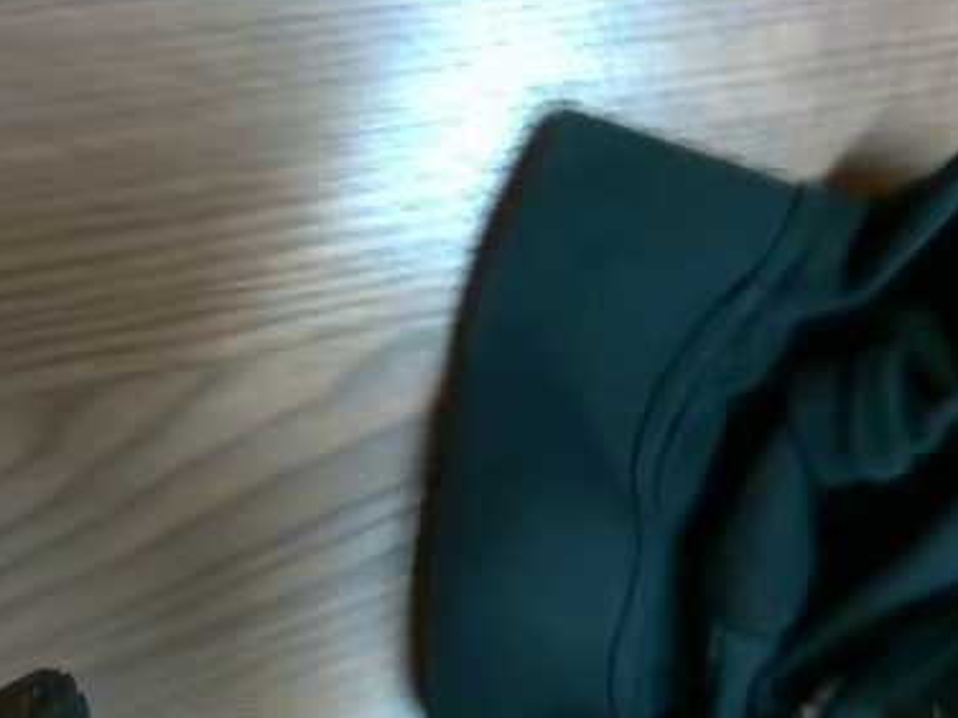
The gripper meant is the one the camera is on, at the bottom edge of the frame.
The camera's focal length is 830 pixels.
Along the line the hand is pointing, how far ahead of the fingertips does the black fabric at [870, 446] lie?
10.2 cm
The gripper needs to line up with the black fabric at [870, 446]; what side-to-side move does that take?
9.1 cm right
